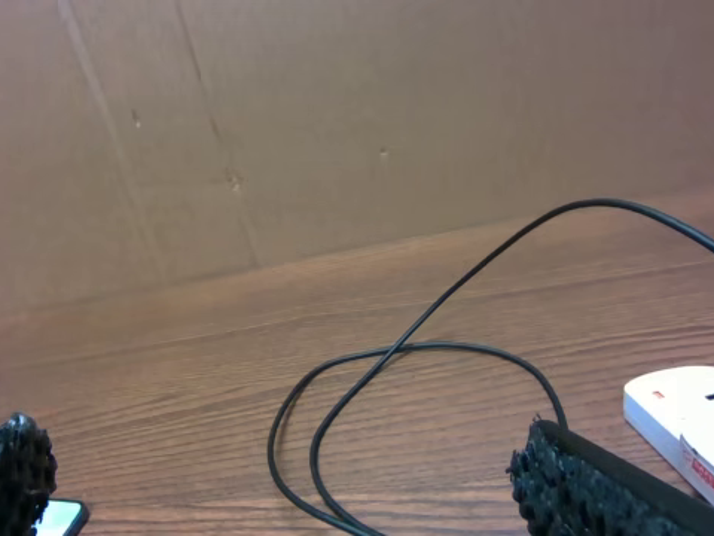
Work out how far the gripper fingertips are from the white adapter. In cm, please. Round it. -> 28
